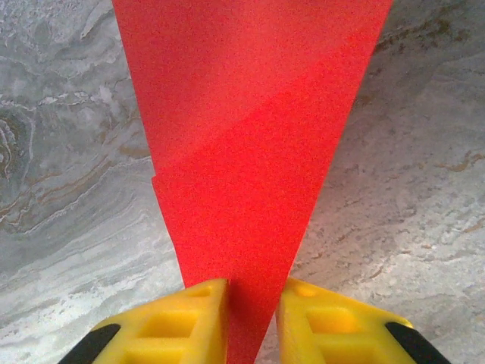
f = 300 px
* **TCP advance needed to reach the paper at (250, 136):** 3.9 centimetres
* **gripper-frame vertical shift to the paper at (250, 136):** up 3.9 centimetres
